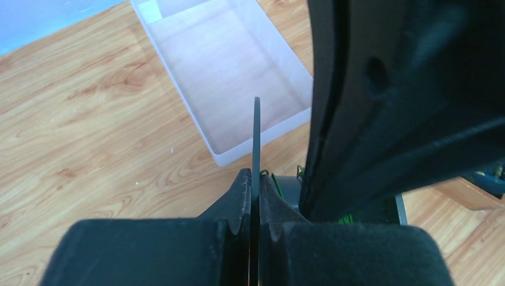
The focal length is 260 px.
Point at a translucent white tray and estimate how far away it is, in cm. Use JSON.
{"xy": [232, 62], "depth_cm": 42.5}
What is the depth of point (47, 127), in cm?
37.3
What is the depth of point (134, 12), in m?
0.45
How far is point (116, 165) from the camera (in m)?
0.36
